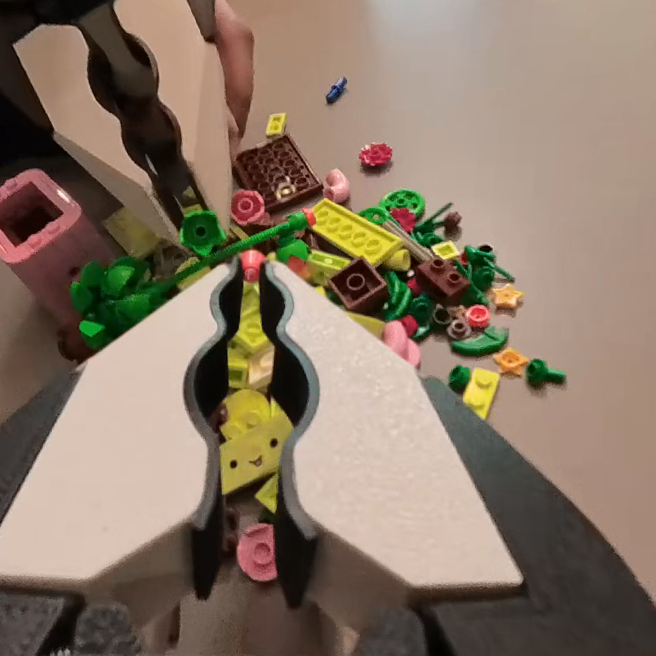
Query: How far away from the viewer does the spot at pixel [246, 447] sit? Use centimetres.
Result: 18.0 cm
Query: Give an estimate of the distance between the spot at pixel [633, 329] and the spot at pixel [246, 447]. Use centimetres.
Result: 13.0 cm
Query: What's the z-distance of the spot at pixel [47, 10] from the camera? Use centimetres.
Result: 19.1 cm
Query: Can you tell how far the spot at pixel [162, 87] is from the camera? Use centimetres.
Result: 18.2 cm
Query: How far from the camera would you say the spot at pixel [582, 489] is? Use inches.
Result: 6.7 in
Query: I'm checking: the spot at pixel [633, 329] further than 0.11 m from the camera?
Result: yes
